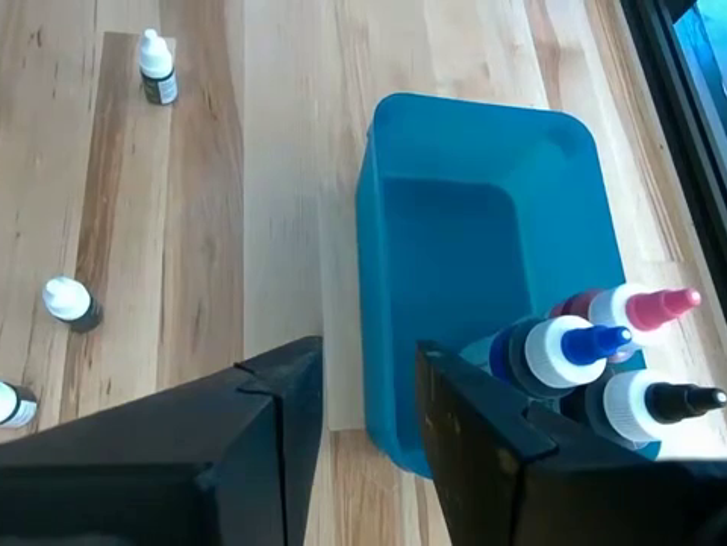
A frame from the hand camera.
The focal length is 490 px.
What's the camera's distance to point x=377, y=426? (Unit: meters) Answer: 0.230 meters
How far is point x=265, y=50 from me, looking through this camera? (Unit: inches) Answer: 12.8 inches
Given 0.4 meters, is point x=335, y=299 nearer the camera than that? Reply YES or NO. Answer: YES
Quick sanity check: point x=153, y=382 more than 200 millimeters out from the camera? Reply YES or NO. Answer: YES
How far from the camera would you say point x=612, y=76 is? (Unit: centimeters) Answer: 39.9 centimeters
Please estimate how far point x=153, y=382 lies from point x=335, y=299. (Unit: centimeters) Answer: 10.5 centimeters
